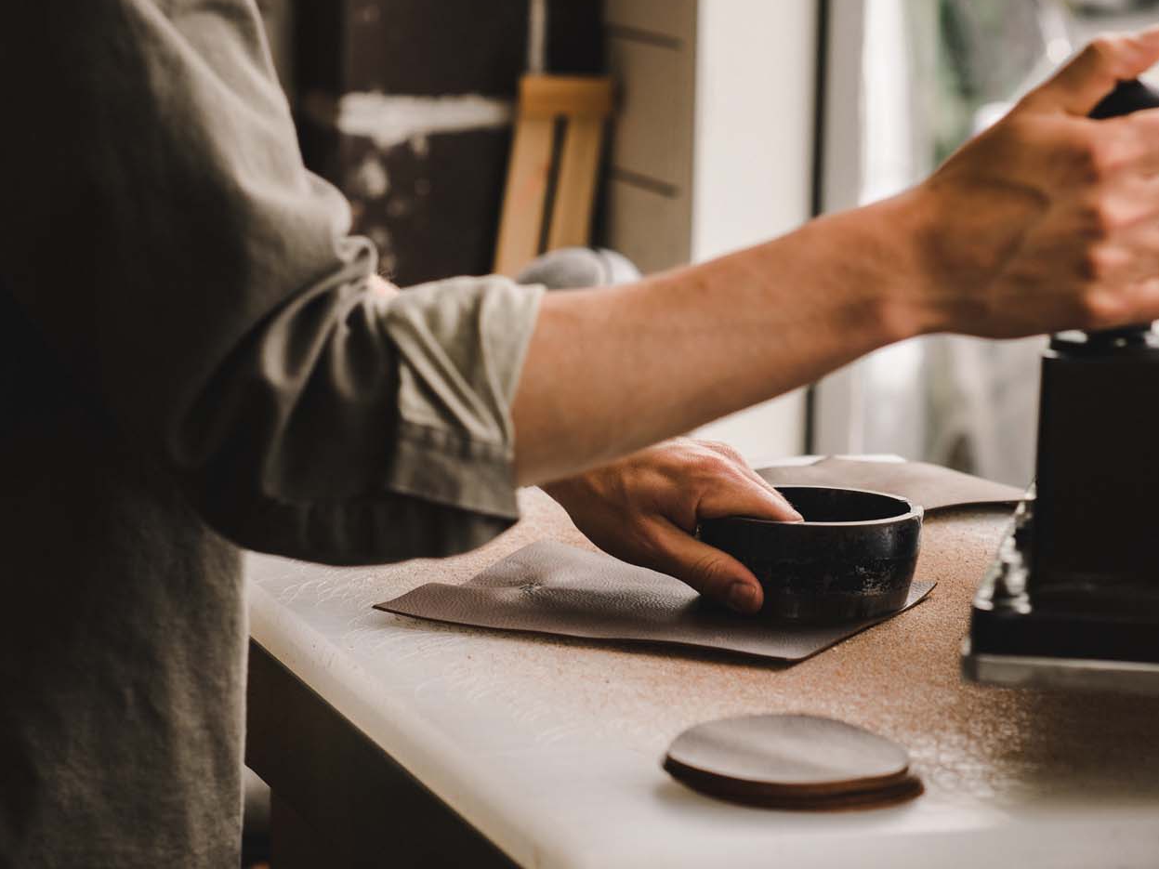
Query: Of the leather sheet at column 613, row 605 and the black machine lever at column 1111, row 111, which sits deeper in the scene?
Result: The leather sheet
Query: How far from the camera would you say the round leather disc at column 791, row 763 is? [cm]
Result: Around 111 cm
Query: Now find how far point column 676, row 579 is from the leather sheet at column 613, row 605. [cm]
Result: Around 5 cm
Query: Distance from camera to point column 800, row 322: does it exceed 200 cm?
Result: No
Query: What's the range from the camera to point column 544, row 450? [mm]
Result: Around 1107 mm
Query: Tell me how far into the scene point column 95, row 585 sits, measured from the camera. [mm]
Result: Around 1160 mm
